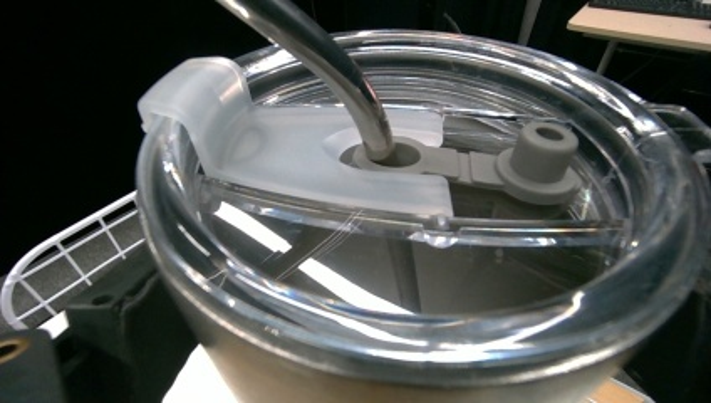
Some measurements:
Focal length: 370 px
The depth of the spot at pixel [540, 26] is 5.4 feet.
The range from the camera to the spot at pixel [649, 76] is 5.1 feet.
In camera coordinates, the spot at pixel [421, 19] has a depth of 4.8 feet.
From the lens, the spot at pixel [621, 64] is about 5.2 feet away.
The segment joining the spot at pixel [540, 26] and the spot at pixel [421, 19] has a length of 2.0 feet.
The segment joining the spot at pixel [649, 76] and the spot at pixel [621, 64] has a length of 0.4 feet.
